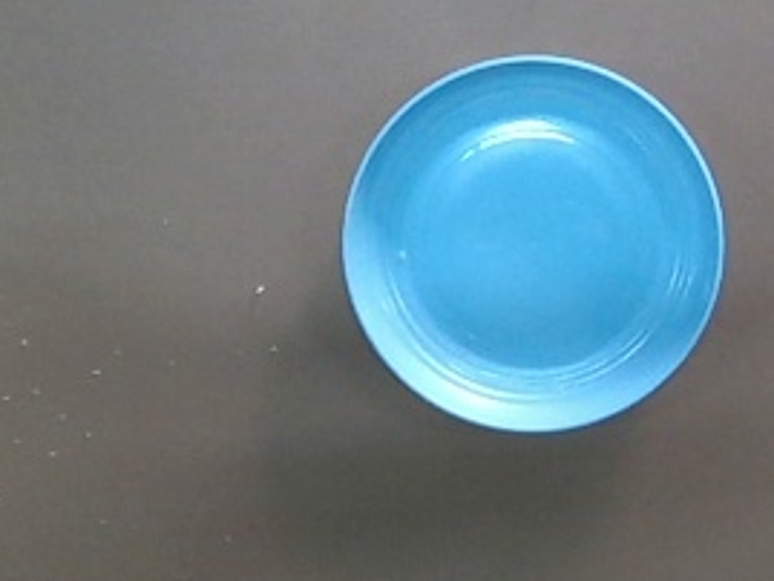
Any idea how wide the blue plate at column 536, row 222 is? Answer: Approximately 19.9 cm.
